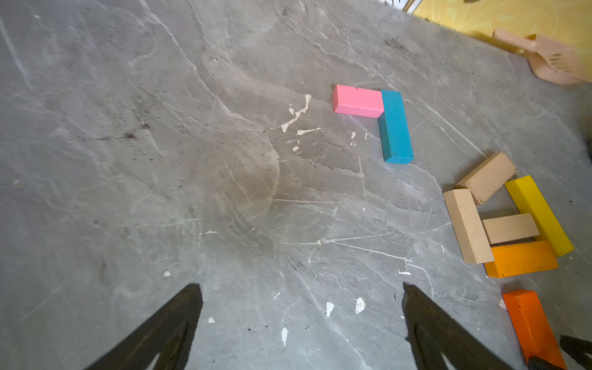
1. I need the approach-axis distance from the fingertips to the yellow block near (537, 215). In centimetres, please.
Roughly 14.2 centimetres ahead of the tips.
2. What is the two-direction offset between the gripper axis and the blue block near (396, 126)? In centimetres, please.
The alignment correction needed for the blue block near (396, 126) in gripper coordinates is 11.8 centimetres to the right and 2.8 centimetres up.
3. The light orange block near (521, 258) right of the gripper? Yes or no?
yes
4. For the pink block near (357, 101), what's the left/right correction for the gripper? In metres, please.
Roughly 0.072 metres to the right.
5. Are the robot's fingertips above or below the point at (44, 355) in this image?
In the image, the robot's fingertips are above the point at (44, 355).
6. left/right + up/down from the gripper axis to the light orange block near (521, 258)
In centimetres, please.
The gripper should go 24.5 centimetres to the right and 8.7 centimetres down.
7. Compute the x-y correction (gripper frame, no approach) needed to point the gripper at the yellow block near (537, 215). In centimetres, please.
To center the yellow block near (537, 215) on the tool axis, the gripper moves 29.1 centimetres to the right and 6.1 centimetres down.
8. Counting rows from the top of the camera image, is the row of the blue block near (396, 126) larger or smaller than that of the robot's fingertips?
The row number is smaller for the blue block near (396, 126).
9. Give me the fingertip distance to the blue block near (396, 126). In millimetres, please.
221 millimetres.
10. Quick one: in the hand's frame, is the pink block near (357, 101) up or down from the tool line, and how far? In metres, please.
In the end effector's frame, the vertical correction needed to align with the pink block near (357, 101) is 0.054 metres up.
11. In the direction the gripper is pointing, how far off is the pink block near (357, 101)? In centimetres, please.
Something like 19.9 centimetres.
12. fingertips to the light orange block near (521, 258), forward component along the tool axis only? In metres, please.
Close to 0.103 metres.
